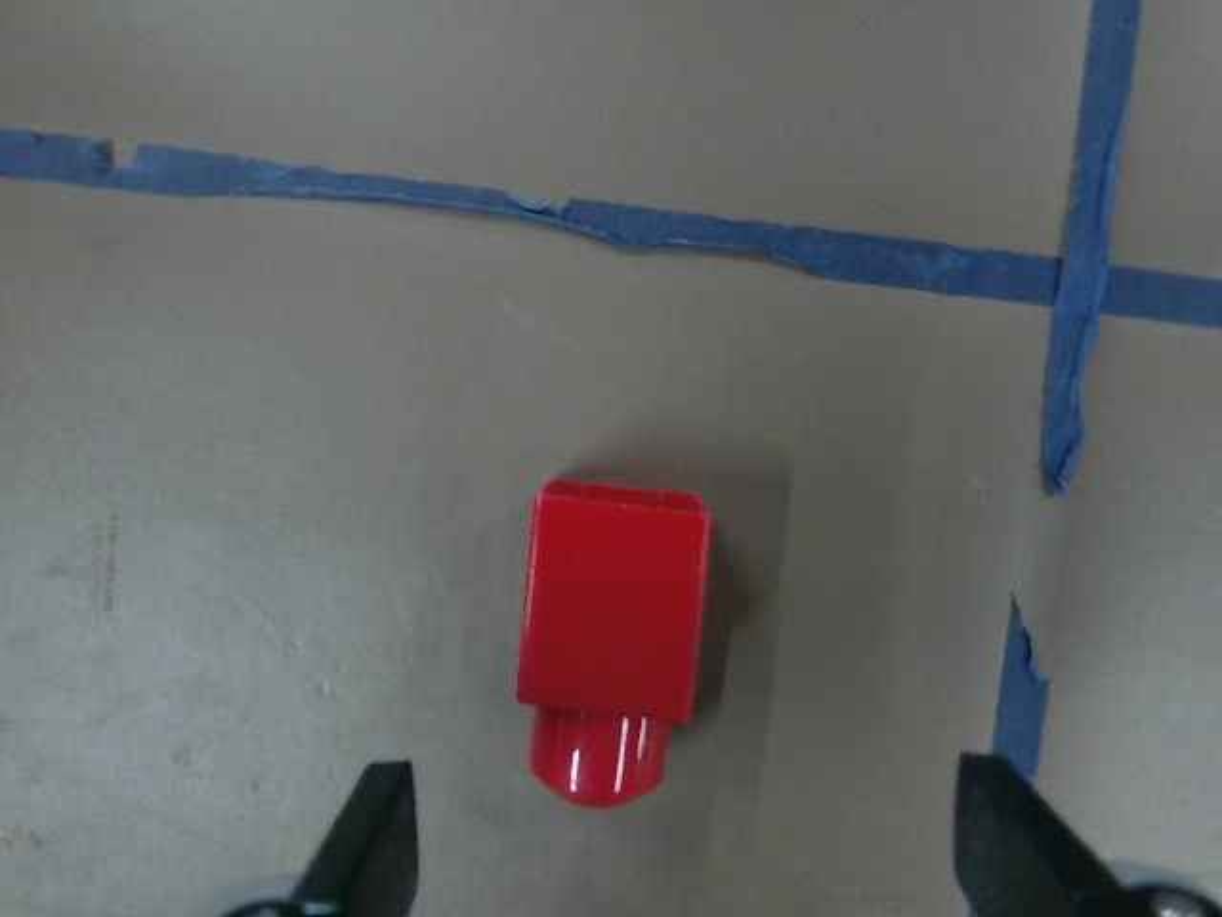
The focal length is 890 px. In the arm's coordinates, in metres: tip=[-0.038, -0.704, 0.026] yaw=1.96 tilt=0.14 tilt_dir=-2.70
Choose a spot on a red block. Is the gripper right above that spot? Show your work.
Red block: pixel (608, 658)
Where the gripper would land: (677, 764)
Gap right in the picture ≈ -0.012 m
Gap up in the picture ≈ 0.023 m
Picture right, in the arm's axes = (cos(yaw), sin(yaw)) = (cos(1.96), sin(1.96)) = (-0.379, 0.925)
Picture up, in the arm's axes = (-sin(yaw), cos(yaw)) = (-0.925, -0.379)
Move = gap right × picture right + gap up × picture up = -0.012 × (-0.379, 0.925) + 0.023 × (-0.925, -0.379) = (-0.017, -0.020) m
New position = tip + move = (-0.038, -0.704) + (-0.017, -0.020) = (-0.055, -0.724) m
Length of the move = √((-0.017)² + (-0.020)²) = 0.026 m
Lined up (within 0.02 m)? 0.026 ≥ 0.02, so no
